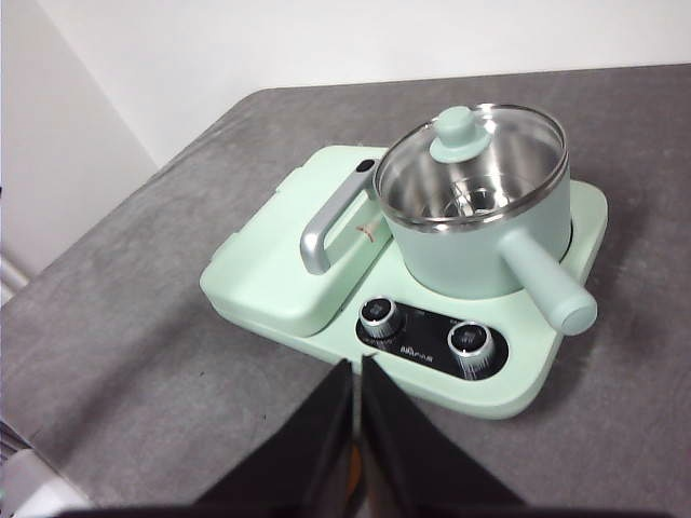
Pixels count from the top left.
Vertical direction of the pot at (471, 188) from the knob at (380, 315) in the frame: up
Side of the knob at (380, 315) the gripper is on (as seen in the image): left
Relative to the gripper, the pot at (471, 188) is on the right.
